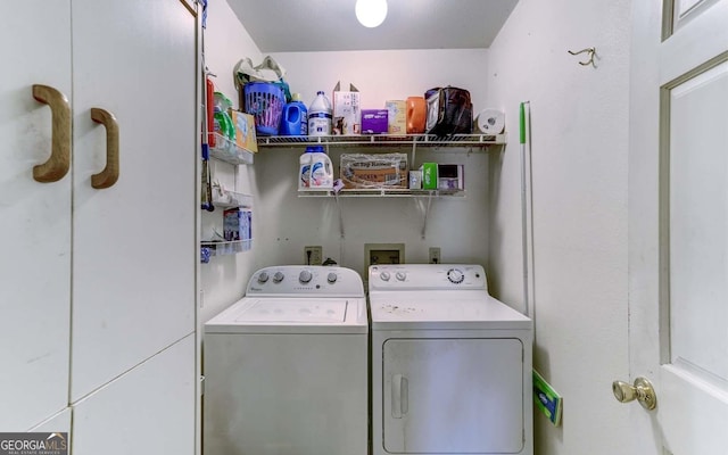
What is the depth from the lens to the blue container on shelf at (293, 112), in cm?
188.5
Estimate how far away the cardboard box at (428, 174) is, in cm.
184.3
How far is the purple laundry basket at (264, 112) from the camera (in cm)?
179.3
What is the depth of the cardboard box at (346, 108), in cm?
189.7
